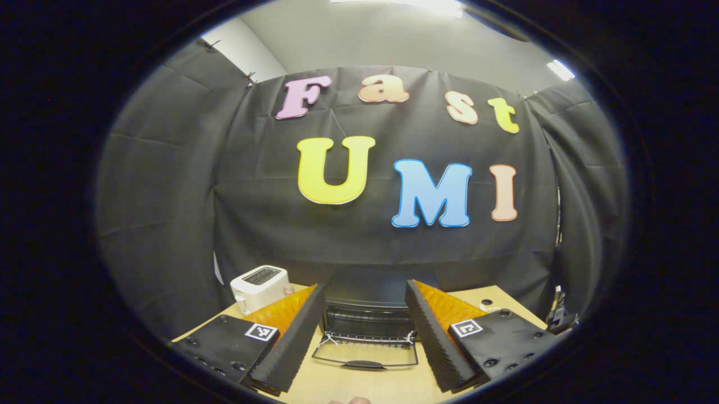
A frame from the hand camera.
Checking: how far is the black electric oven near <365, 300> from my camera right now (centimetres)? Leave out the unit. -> 39.9
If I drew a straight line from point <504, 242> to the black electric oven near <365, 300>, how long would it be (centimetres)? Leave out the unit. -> 78.0
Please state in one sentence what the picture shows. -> The picture shows a gripper in front of a table with small appliances, with colourful letters displayed on a black curtain behind it.
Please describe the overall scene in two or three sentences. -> A fisheye view shows a two-jawed gripper facing a light wooden table that holds a white appliance resembling a toaster and a dark appliance resembling an oven. Behind the table hangs a black cloth backdrop bearing large, colourful letters that spell "Fast UMI". Bright ceiling lights are visible above.
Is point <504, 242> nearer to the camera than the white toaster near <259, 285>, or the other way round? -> white toaster near <259, 285>
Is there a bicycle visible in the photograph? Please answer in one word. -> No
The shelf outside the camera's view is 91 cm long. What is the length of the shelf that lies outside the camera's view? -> The shelf is 91 cm long.
